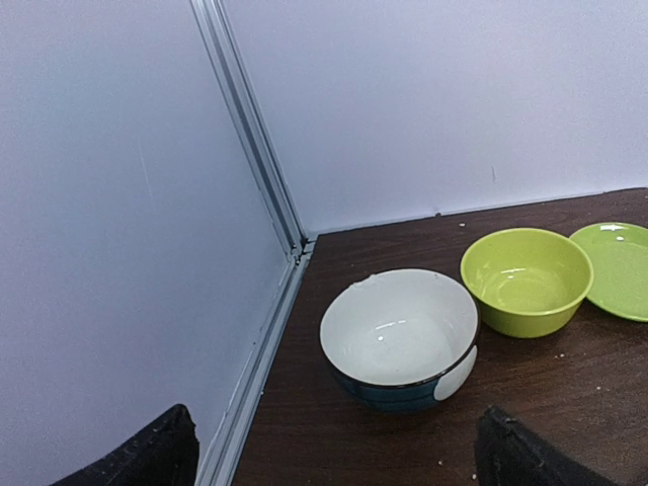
**If the image were rotated a full 360 degrees, which side would the green bowl seen at (530, 277) be on, right or left?
A: right B: left**
A

**If someone looks at a mirrored copy of this photo, which side, right or left, should they search for the green plate seen at (615, 247)?
A: right B: left**
B

